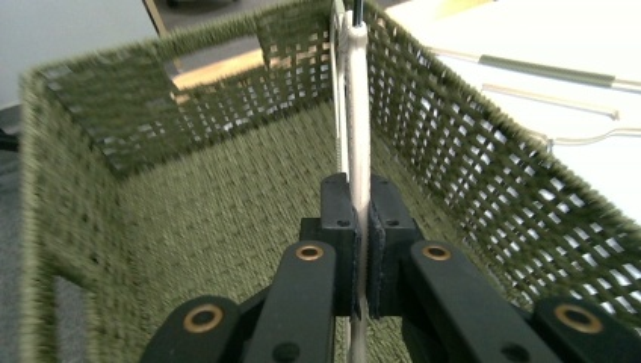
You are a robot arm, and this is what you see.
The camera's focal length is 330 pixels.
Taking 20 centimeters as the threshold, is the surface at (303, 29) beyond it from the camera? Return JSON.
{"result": true}

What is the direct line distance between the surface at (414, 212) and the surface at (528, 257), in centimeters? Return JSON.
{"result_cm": 9.0}

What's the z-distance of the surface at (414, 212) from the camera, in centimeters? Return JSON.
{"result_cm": 28.3}

